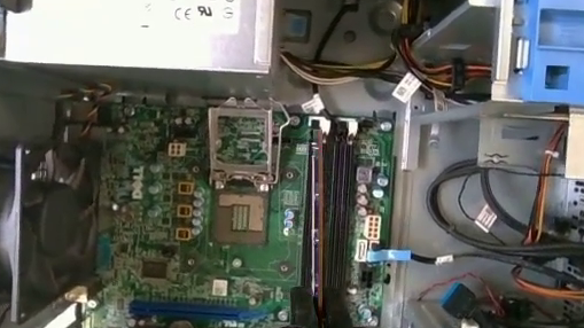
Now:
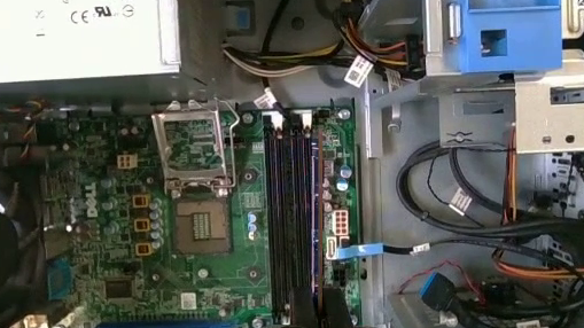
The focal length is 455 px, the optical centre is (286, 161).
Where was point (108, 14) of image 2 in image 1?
[209, 14]
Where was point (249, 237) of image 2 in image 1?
[284, 233]
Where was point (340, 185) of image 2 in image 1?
[375, 192]
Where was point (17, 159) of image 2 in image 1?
[78, 137]
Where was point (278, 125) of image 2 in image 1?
[324, 130]
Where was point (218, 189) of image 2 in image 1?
[260, 185]
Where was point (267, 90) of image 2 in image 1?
[316, 96]
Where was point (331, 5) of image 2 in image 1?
[383, 22]
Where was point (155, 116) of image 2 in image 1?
[211, 109]
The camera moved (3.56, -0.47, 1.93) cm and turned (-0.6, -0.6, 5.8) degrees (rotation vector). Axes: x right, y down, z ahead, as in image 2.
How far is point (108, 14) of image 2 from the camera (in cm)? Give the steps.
In image 1: (209, 14)
Lens distortion: small
Without the rotation = (209, 14) rotated by (0.6, 0.6, -5.8) degrees = (199, 17)
Disparity in x = 199 - 108 = 91 px
Pixels from centre = 199 - 286 = -87 px
Depth = (focal length × move right - pixels from centre × move ahead) / disparity = (455 × 3.56 - (-87) × 1.93) / 91 = (1619.8 - (-167.91)) / 91 = 1787.71 / 91 = 19.6 cm
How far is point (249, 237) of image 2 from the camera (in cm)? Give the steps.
In image 1: (284, 233)
Lens distortion: small
Without the rotation = (284, 233) rotated by (0.6, 0.6, -5.8) degrees = (296, 228)
Disparity in x = 296 - 249 = 47 px
Pixels from centre = 296 - 286 = 10 px
Depth = (focal length × move right - pixels from centre × move ahead) / disparity = (455 × 3.56 - 10 × 1.93) / 47 = (1619.8 - 19.3) / 47 = 1600.5 / 47 = 34.1 cm
